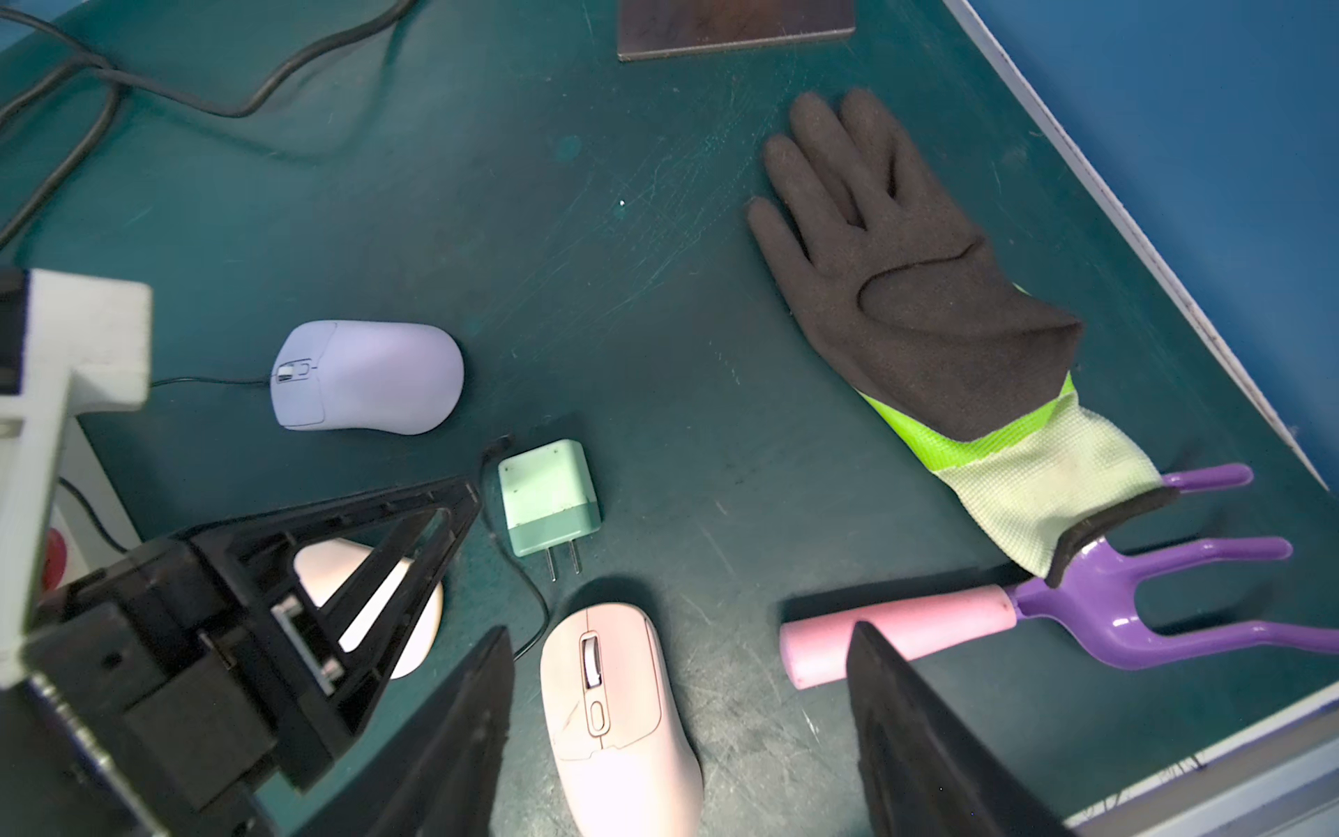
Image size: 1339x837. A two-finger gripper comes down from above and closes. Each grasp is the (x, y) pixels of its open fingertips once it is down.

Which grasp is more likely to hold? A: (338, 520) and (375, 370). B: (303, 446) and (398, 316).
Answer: B

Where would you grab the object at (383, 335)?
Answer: [[365, 449], [379, 313]]

